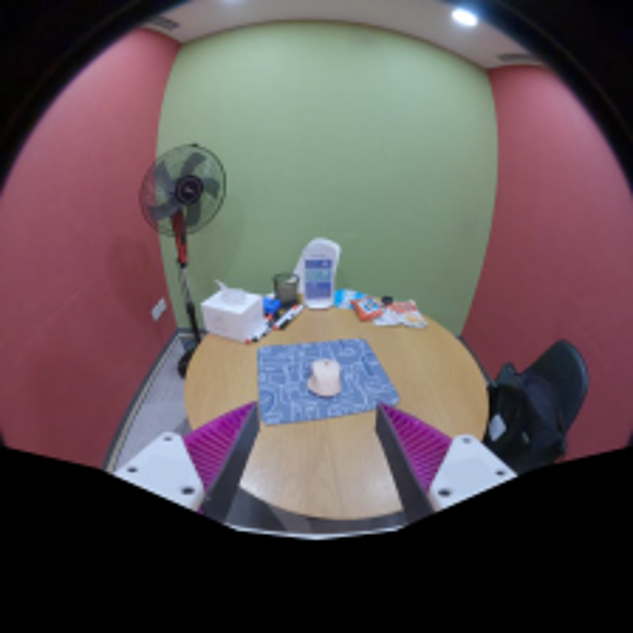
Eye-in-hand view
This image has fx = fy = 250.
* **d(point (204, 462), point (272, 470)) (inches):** 13
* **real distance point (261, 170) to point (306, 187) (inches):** 12
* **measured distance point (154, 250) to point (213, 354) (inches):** 50
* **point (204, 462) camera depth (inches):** 3
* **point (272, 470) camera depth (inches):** 14
